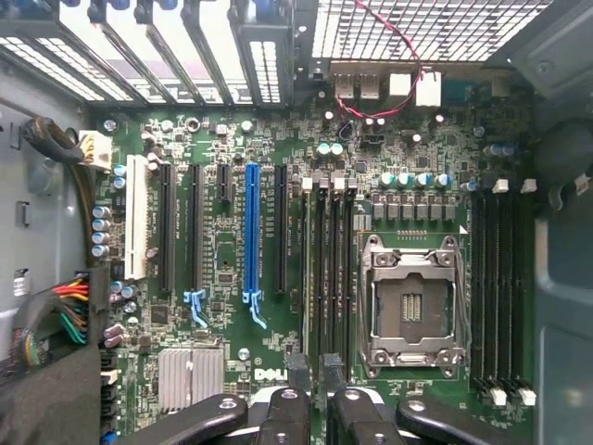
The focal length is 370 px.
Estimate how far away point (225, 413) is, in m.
0.082
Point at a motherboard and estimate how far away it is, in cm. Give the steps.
Position in the image: (271, 236)
Edge pixels: (108, 265), (532, 263)
Size in pixels = sqrt((532 - 108)^2 + (265 - 263)^2) = 424 px
Actual size: about 31.1 cm
Depth = focal length * actual size / size in pixels = 370 * 31.1 / 424 = 27.1 cm
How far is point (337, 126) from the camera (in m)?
0.269
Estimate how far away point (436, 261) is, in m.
0.264
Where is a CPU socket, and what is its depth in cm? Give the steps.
Position in the image: (410, 287)
Edge pixels: (412, 248), (412, 366)
Size in pixels = 366 - 248 = 118 px
Actual size: about 8.5 cm
Depth = focal length * actual size / size in pixels = 370 * 8.5 / 118 = 26.7 cm
